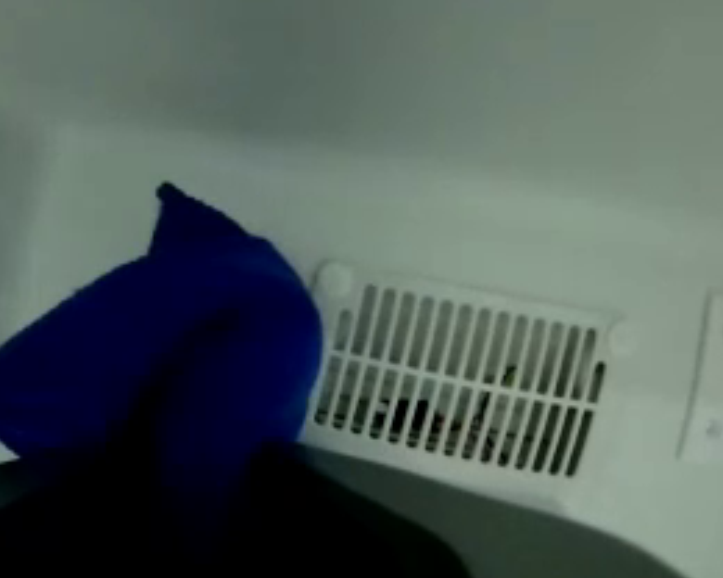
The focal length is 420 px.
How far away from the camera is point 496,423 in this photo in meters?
0.136

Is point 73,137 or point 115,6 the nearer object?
point 115,6

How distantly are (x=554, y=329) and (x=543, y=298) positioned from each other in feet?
0.033

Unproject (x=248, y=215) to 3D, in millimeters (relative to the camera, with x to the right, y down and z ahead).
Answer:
(-36, -24, 132)

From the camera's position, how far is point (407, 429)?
135 millimetres

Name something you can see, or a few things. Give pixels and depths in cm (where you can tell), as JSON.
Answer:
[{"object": "vent grille", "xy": [462, 382], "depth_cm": 13.6}, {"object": "bunched blue cloth", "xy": [168, 337]}]

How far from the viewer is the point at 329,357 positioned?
13.4 centimetres

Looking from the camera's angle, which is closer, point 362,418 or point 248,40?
point 248,40

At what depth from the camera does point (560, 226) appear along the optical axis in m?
0.134

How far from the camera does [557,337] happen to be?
137mm

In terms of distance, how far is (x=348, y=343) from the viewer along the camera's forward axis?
0.443ft

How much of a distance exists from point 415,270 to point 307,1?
0.287 ft

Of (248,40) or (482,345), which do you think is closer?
(248,40)

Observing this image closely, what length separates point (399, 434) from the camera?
5.31 inches

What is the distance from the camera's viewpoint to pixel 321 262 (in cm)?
13.4

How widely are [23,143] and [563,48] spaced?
0.168 metres

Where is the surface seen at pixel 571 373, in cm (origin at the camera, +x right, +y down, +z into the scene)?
(6.6, 2.7, 13.7)
